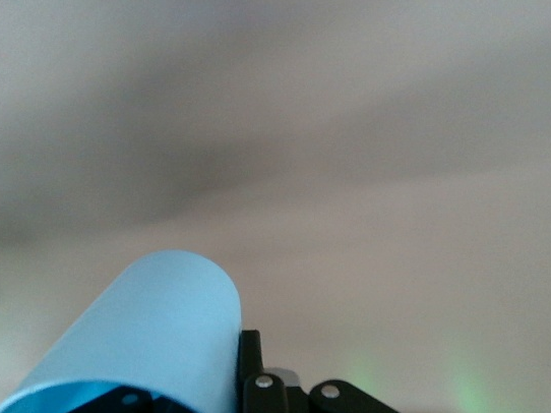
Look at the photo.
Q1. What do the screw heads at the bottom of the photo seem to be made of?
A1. They seem to be made of metal.

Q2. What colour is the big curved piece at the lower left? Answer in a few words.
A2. Light blue

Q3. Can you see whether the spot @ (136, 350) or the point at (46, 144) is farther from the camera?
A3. point at (46, 144)

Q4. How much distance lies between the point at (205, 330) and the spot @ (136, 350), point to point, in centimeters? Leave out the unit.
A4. 3

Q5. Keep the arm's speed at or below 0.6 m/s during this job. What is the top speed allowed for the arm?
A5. The arm may move at up to 0.6 m/s.

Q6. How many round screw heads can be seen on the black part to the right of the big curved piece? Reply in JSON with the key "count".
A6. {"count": 2}

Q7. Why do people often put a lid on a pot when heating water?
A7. A lid keeps heat and steam in, so the water boils sooner.

